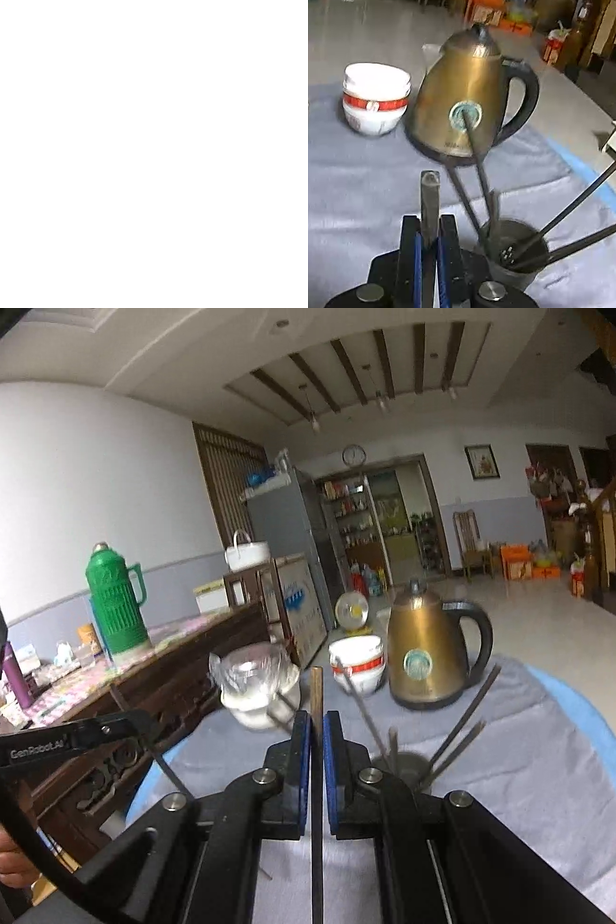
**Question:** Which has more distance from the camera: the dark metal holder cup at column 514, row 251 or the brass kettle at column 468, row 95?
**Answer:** brass kettle

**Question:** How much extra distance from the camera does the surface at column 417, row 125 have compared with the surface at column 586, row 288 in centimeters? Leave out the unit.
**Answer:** 14.4

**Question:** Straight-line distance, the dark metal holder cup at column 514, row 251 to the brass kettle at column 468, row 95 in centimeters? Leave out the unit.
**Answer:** 26.5

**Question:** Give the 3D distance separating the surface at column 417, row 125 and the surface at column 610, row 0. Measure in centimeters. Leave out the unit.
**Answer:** 295.8

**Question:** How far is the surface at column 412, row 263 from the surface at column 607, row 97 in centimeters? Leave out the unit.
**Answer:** 292.6

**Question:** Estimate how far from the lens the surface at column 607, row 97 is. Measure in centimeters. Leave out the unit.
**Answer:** 269.1

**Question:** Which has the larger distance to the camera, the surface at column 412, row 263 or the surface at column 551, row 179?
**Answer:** surface at column 551, row 179

